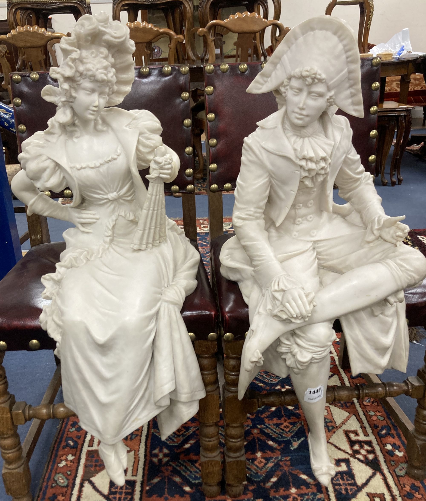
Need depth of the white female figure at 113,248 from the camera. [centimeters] The camera is 160.7 cm from the white female figure at 113,248.
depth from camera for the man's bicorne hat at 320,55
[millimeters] Approximately 1412 mm.
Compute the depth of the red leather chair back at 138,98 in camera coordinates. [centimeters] Somewhere near 185.6 cm.
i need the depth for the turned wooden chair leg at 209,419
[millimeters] Looks like 1646 mm.
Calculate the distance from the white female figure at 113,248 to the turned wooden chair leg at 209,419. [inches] I'd say 17.9 in.
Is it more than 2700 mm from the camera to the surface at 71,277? No
